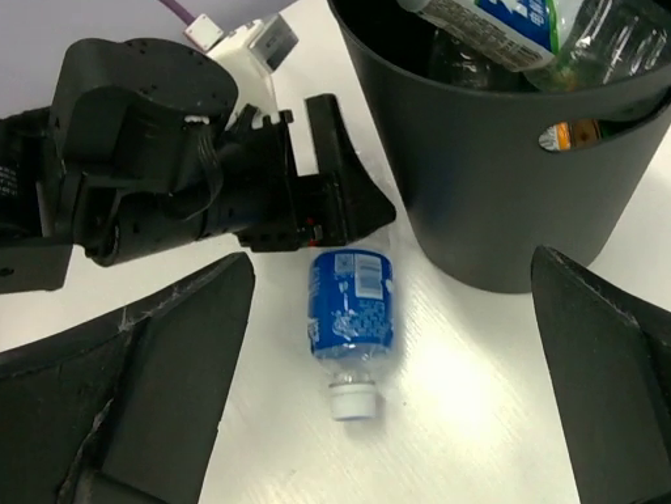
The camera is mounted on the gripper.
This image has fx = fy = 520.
From the camera, how far is the white cap @ (352, 401)?
a: 69.1 centimetres
b: 16.9 centimetres
c: 34.2 centimetres
d: 8.4 centimetres
c
The bin — depth?
a: 56.1 centimetres
b: 27.0 centimetres
c: 80.8 centimetres
d: 38.9 centimetres
b
Can I get the width of the white cap @ (352, 401)?
a: 8.3 centimetres
b: 13.8 centimetres
c: 5.0 centimetres
d: 3.0 centimetres
d
